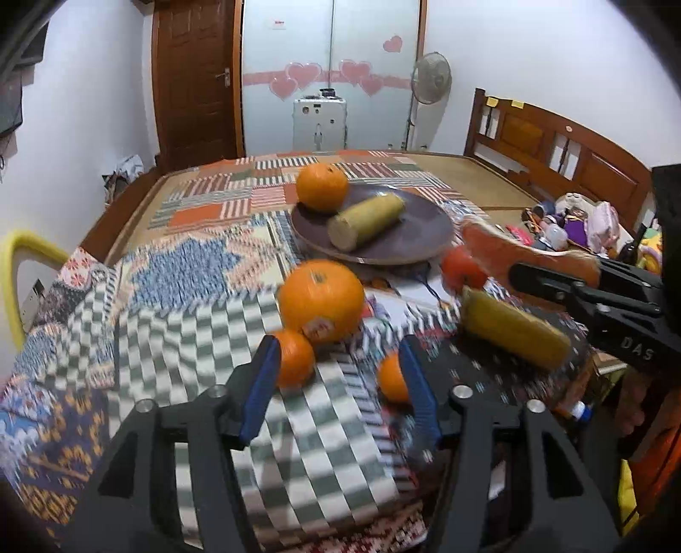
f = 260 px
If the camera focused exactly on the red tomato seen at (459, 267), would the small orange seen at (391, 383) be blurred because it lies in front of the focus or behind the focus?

in front of the focus

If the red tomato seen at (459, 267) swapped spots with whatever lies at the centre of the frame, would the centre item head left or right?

right

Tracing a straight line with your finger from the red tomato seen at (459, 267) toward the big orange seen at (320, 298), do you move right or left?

left

